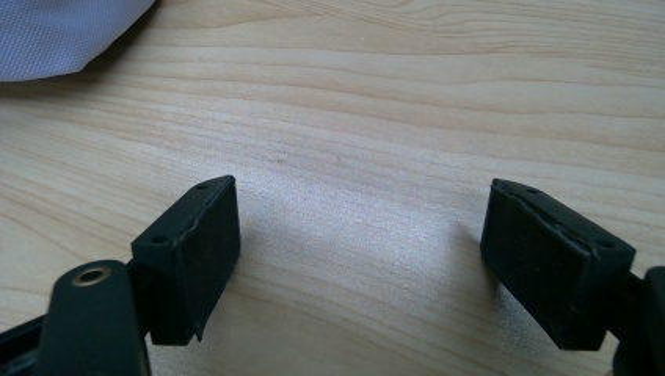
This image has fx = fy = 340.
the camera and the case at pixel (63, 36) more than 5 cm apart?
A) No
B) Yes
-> B) Yes
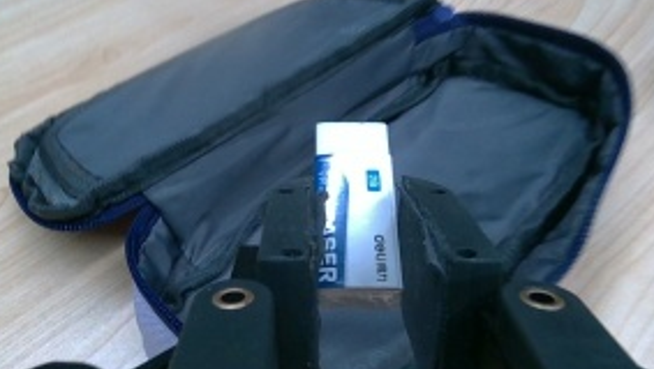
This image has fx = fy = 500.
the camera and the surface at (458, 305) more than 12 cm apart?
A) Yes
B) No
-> B) No
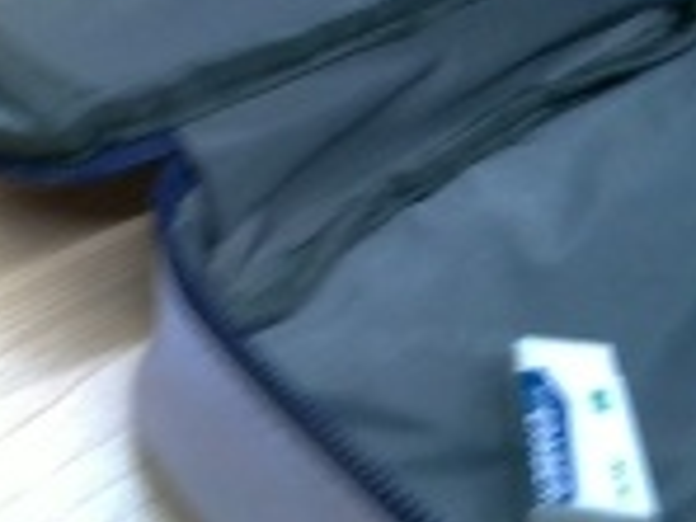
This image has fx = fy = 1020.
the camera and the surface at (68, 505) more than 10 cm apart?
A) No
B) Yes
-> B) Yes
